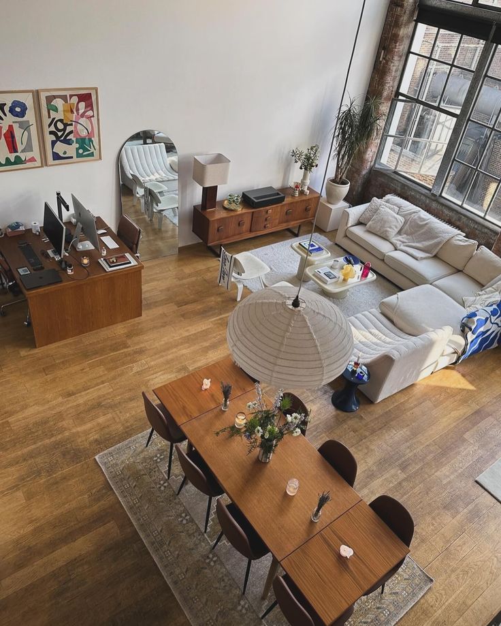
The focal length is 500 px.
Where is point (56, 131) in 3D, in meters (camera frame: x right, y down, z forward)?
(-2.09, -1.96, 5.36)

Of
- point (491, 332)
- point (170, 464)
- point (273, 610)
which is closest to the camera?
point (273, 610)

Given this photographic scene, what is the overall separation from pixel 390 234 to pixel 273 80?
269 cm

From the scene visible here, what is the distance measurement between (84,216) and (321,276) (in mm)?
2895

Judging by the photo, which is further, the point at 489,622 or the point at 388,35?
the point at 388,35

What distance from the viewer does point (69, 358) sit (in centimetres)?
526

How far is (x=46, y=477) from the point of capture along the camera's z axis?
4156mm

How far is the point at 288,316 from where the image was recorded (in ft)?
7.28

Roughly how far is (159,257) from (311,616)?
502cm

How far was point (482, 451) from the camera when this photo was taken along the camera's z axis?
494 centimetres

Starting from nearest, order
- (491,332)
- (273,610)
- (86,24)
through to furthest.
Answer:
(273,610) → (86,24) → (491,332)

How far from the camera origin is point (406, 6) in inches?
278

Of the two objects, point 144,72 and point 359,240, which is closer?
point 144,72

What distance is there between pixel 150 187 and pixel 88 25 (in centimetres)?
190

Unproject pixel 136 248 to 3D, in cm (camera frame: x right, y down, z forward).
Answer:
(-138, -78, 604)

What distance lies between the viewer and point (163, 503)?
4082 millimetres

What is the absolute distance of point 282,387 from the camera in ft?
7.39

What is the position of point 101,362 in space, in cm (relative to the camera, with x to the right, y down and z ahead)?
(-158, 53, 526)

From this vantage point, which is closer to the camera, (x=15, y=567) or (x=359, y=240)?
(x=15, y=567)

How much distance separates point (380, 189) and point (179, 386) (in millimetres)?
5638

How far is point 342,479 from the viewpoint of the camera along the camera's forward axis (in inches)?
144

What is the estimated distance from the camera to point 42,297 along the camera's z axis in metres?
5.05

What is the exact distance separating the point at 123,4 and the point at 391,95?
441cm
